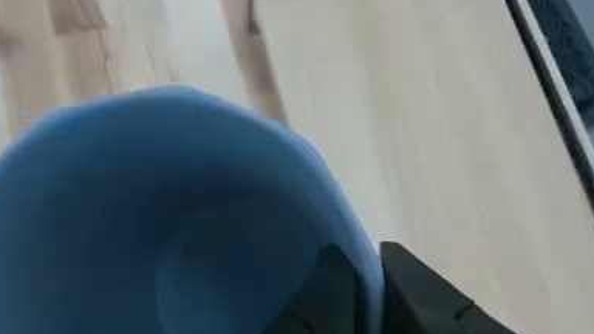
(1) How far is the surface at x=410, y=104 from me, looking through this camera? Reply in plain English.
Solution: Looking through the camera, the surface at x=410, y=104 is about 0.363 metres away.
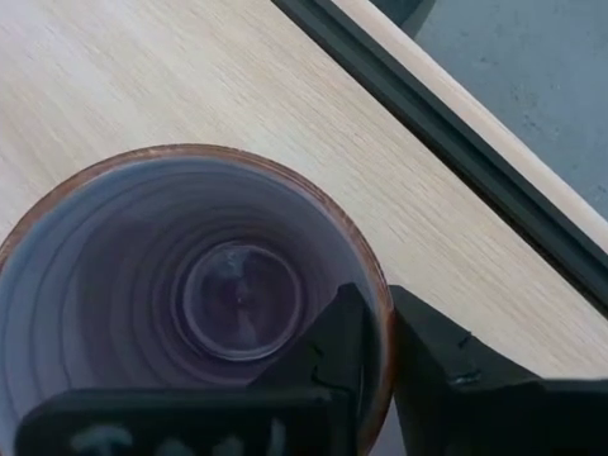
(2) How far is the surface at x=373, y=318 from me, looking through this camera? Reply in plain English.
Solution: Looking through the camera, the surface at x=373, y=318 is about 0.089 metres away.
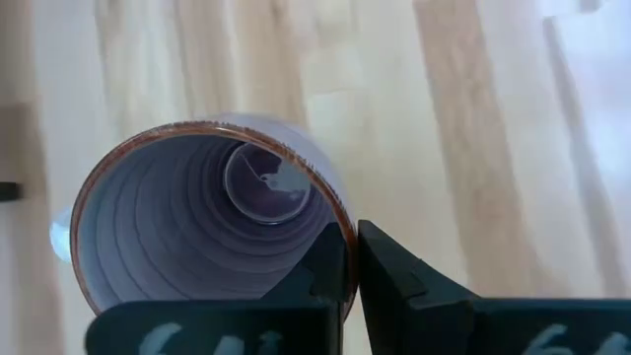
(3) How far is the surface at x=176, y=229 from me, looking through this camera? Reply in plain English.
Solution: Looking through the camera, the surface at x=176, y=229 is about 0.136 metres away.
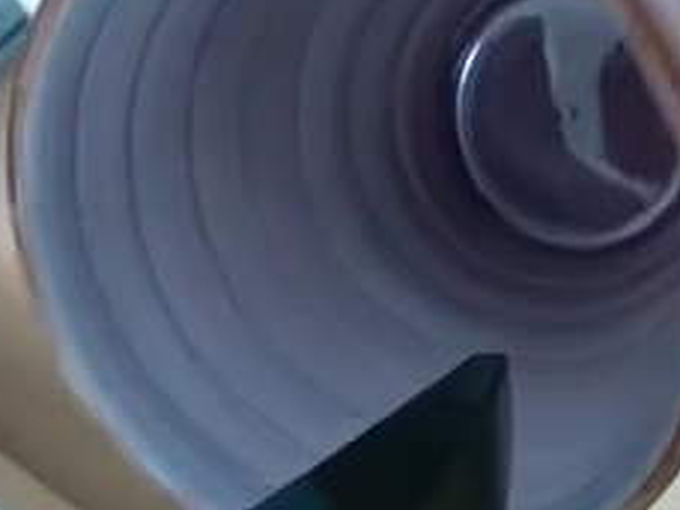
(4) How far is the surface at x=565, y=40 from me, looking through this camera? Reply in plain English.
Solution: Looking through the camera, the surface at x=565, y=40 is about 0.180 metres away.
